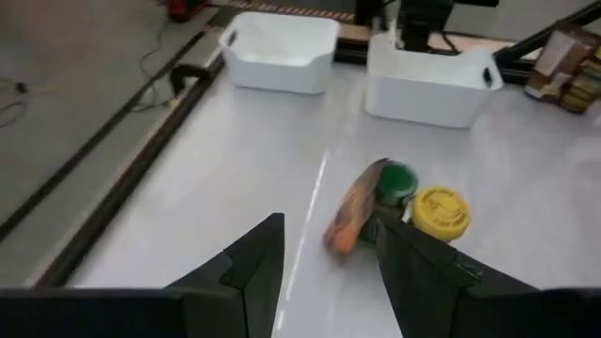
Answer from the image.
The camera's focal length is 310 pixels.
Estimate how far from the lens point 569,297 is. [inches] Answer: 1.4 in
Estimate how far from the lens the green-lidded jar at 394,183 is. [inches] Answer: 11.2 in
Estimate how far from the lens the yellow-lidded jar at 439,210 is. [inches] Answer: 10.2 in
Estimate how far from the lens point 231,150 is. [inches] Answer: 18.0 in
Estimate how far from the lens point 493,250 is. [inches] Answer: 14.0 in
